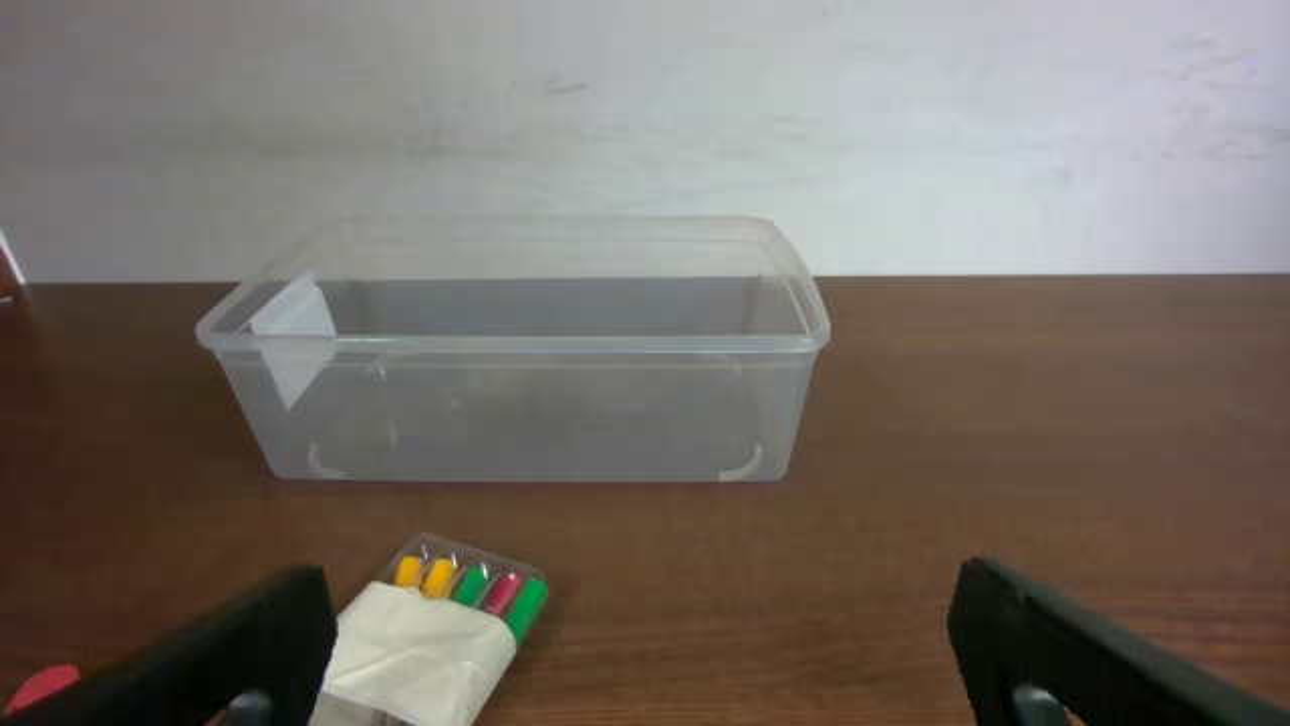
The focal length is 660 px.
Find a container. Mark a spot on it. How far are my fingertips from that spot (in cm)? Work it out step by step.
Where the fingertips would meet: at (640, 596), depth ≈ 9.5 cm
Container: at (450, 349), depth ≈ 31.6 cm
Ahead = object depth - fingertip depth = 31.6 - 9.5 = 22.1 cm
Right of the fingertips ≈ -9.4 cm
Down from the fingertips ≈ -4.1 cm
Straight-line distance = sqrt(ahead^2 + right^2 + down^2) = sqrt(22.1^2 + (-9.4)^2 + (-4.1)^2) = 24.4 cm
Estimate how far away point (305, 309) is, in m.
0.42
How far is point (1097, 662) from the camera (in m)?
0.07
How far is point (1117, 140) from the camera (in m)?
0.58
